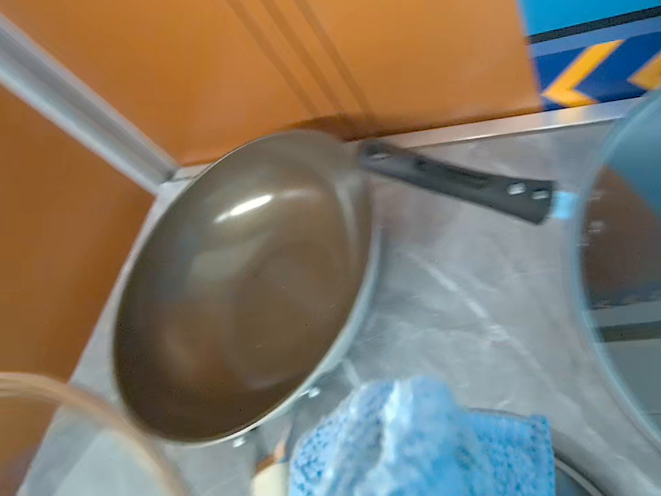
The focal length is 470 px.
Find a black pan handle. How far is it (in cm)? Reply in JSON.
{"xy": [516, 197], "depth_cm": 35.9}
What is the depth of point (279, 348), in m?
0.479
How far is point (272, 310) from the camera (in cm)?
50.7
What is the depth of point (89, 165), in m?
0.703
